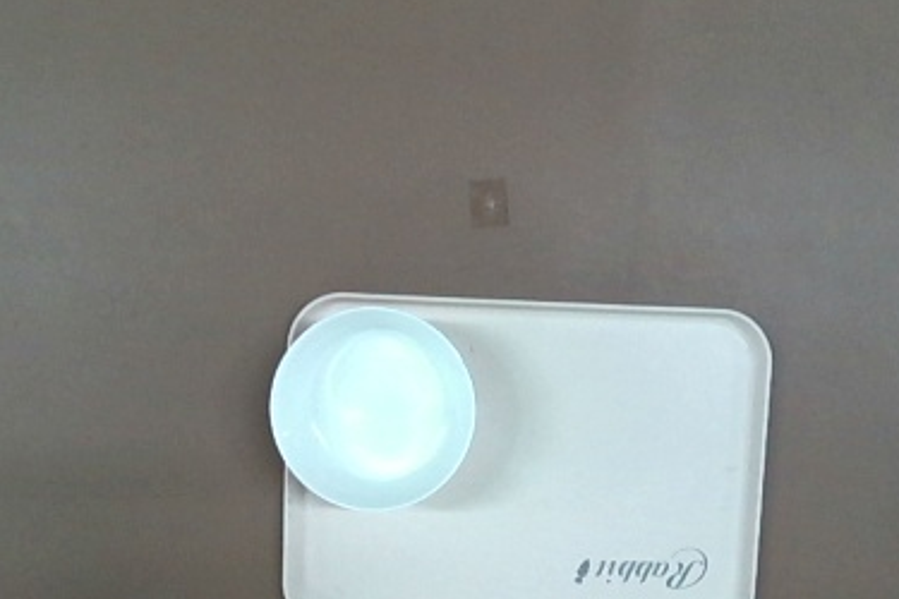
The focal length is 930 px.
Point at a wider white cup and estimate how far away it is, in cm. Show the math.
Pixel: (372, 401)
Opposite edges: (269, 408), (473, 408)
Size in pixels = 473 - 269 = 204 px
True size ≈ 12.0 cm
Distance from the camera = focal length × true size / size in pixels = 930 × 12.0 / 204 = 54.7 cm
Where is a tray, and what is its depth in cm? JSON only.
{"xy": [595, 521], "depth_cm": 60.4}
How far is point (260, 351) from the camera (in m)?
0.590
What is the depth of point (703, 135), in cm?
58.3
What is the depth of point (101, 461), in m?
0.594
